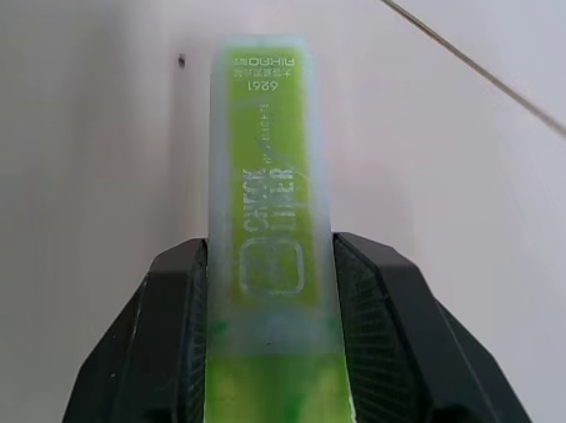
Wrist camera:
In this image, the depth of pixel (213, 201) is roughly 9.5 cm.
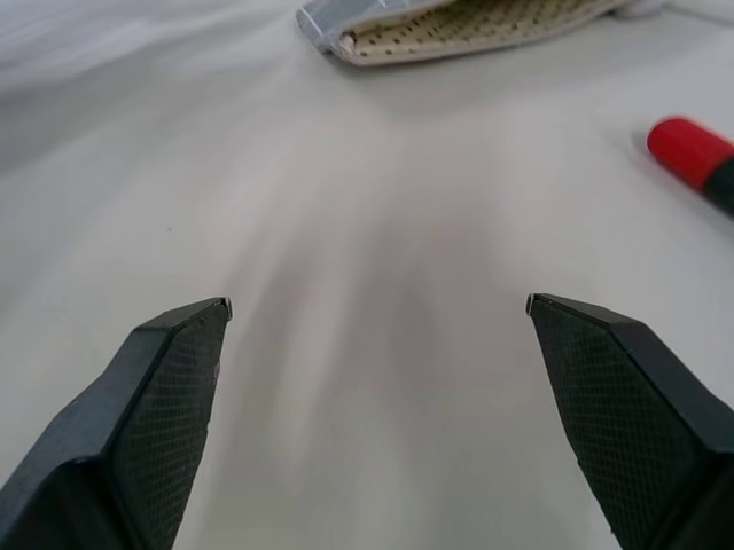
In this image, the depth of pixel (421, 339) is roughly 14.3 cm.
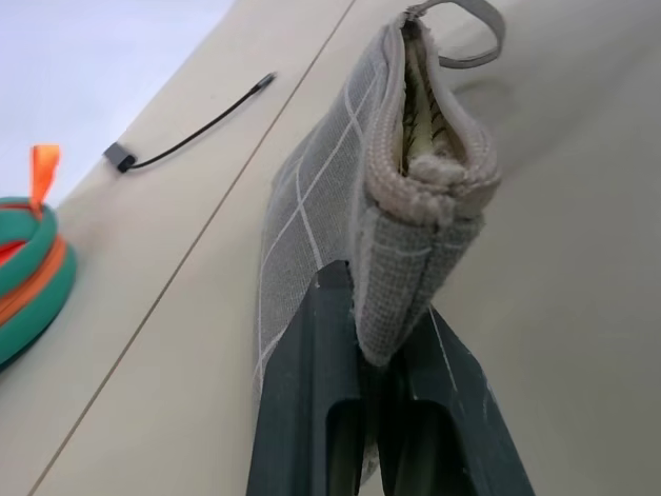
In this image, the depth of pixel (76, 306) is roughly 31.6 cm.
